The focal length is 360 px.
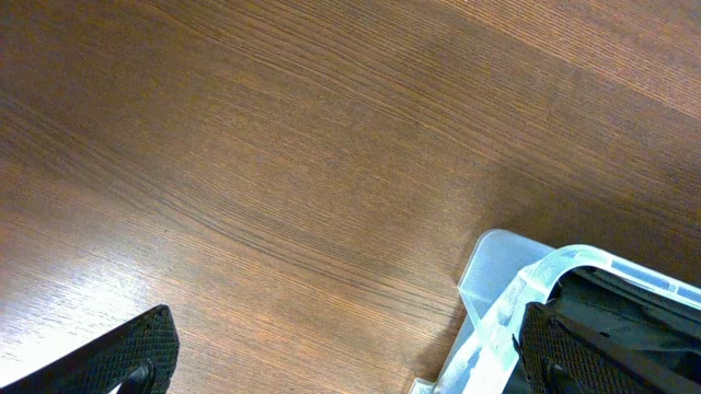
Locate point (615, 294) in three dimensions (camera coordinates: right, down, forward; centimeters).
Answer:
(20.3, 7.5, 27.1)

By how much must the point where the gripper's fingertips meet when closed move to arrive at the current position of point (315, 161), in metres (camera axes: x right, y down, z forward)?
(-0.031, -0.067, 0.229)

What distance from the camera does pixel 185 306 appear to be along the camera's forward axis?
0.345m

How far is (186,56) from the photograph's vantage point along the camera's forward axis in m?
0.311

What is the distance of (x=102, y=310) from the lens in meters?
0.346

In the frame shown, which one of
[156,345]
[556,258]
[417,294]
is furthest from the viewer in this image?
[417,294]

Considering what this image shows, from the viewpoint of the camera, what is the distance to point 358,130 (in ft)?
1.049

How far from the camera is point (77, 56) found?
311 mm

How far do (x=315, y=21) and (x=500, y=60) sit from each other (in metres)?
0.164

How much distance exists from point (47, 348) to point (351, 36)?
1.389 feet

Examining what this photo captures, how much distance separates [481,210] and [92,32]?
38.2 centimetres

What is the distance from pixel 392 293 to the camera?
1.122 feet

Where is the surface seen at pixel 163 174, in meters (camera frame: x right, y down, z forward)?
(-0.173, -0.021, 0.326)

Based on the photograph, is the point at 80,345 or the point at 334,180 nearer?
the point at 334,180

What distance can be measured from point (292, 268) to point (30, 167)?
260 mm

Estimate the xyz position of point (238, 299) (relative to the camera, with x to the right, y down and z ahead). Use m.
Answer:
(-0.110, 0.098, 0.344)

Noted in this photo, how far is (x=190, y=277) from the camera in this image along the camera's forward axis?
341 mm

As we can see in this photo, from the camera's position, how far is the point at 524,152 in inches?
12.67

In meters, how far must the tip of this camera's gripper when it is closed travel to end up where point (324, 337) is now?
0.276

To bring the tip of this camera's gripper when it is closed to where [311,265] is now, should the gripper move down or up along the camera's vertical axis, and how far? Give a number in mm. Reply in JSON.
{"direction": "down", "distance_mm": 30}

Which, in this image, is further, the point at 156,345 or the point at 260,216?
the point at 260,216

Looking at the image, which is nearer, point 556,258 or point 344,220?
point 556,258

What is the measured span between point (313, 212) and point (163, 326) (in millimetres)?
243

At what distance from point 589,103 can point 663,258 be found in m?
0.167

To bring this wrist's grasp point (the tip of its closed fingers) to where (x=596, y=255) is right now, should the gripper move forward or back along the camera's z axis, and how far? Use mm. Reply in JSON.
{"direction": "forward", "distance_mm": 103}

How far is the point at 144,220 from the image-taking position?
1.091ft

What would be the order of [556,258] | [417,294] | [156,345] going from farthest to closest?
[417,294] → [556,258] → [156,345]
